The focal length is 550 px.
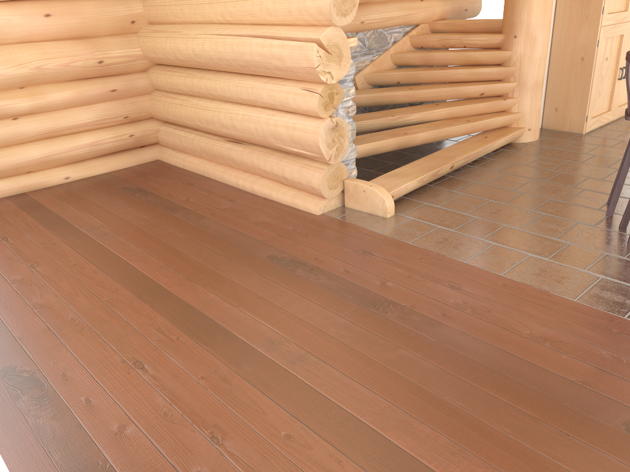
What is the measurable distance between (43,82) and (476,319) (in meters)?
5.28

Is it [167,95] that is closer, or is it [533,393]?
[533,393]

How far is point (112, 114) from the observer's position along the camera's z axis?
6.59 m

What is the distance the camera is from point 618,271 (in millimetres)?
3798

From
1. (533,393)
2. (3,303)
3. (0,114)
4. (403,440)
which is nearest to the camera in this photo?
(403,440)

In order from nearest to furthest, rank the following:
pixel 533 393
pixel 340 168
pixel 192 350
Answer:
1. pixel 533 393
2. pixel 192 350
3. pixel 340 168

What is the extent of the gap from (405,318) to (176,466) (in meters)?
1.62

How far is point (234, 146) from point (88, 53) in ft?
6.59

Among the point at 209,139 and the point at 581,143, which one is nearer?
the point at 209,139

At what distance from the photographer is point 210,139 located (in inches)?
246

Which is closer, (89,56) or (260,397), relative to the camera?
(260,397)

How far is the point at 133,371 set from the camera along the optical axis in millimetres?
3062

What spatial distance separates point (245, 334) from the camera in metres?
3.34

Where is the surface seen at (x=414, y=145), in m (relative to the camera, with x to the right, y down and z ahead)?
(1.09, -0.99, 5.96)

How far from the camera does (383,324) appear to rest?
132 inches

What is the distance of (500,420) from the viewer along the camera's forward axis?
2575 mm

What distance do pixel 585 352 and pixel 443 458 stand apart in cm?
116

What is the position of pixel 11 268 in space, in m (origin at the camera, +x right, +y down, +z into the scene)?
(-2.43, 0.26, 4.37)

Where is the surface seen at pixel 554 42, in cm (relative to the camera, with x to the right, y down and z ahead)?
(310, -252, 708)

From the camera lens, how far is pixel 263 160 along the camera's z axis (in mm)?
5539

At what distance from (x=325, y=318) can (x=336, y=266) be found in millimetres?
710

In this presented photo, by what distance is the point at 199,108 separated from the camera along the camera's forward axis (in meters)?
6.09

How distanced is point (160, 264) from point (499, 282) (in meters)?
2.54
